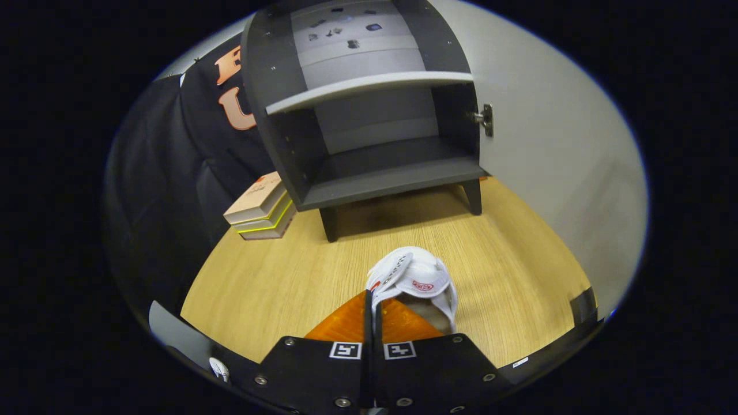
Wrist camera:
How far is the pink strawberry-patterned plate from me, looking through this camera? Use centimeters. I can't answer that: there isn't a pink strawberry-patterned plate in the photo.
Kindly provide the distance between the metal hinge at (484, 119) and the spot at pixel (516, 123). Use centimeters. The distance is about 7.0 cm.
Roughly how far is the spot at pixel (273, 312) from the dark grey shoe cabinet at (369, 178) in the actual scene? Use centimeters. I'd say 31.2 cm.
